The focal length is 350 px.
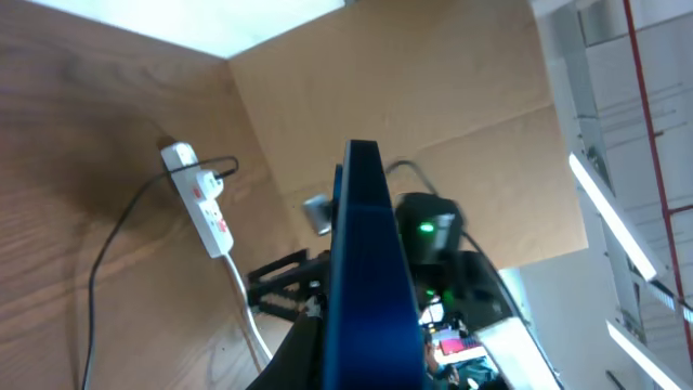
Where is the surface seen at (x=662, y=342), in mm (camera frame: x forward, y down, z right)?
(3136, 1326, 2815)

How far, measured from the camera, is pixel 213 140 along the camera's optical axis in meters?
0.77

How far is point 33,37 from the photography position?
42.6 cm

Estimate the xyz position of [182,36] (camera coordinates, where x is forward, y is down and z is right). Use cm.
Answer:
(72.3, -33.0, -34.6)

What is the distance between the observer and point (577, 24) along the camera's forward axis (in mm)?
2918

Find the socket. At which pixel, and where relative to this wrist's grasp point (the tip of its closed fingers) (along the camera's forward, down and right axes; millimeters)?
(203, 204), offset (516, -19, -254)

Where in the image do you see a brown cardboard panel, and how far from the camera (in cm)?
(433, 98), 90.7 cm

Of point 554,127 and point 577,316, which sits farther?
point 577,316

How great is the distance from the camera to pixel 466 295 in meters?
0.36

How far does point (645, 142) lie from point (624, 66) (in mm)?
629

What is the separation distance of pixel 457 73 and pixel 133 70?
709mm

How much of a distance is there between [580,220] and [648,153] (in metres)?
2.59

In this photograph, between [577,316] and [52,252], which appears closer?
[52,252]

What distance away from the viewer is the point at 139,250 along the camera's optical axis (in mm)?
477

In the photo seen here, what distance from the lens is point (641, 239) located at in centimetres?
272.6

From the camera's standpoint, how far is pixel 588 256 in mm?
3432

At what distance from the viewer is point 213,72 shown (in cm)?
87.6

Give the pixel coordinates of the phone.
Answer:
(367, 271)

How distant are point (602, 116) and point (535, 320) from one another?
2.11 meters

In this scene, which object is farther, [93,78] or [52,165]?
[93,78]
